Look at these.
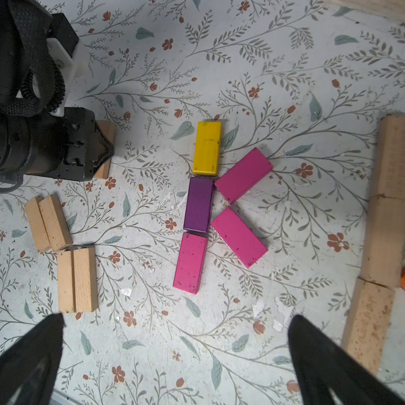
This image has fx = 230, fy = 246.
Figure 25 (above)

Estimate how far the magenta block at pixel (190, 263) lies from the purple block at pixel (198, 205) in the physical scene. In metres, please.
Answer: 0.063m
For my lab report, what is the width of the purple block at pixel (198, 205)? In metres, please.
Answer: 0.030m
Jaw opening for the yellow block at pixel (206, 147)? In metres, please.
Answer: 0.030m
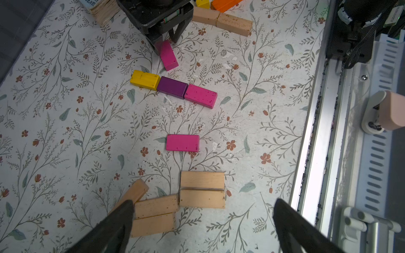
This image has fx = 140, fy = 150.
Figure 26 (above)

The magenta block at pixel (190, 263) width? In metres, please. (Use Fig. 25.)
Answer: 0.029m
